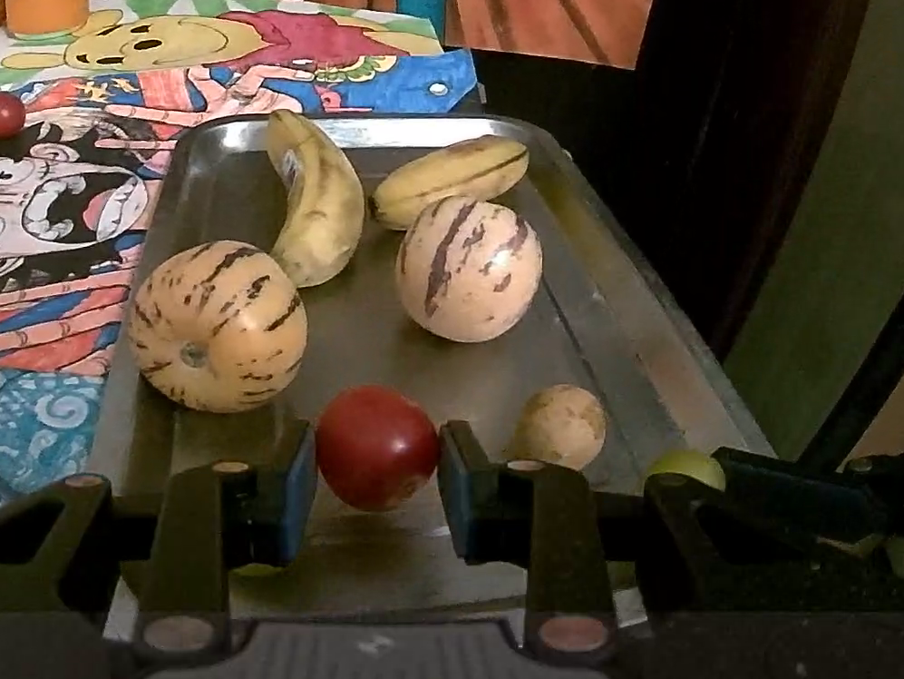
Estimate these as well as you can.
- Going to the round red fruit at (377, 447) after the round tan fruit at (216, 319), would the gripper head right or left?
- Right.
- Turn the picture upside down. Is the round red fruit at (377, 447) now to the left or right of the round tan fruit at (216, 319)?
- Left.
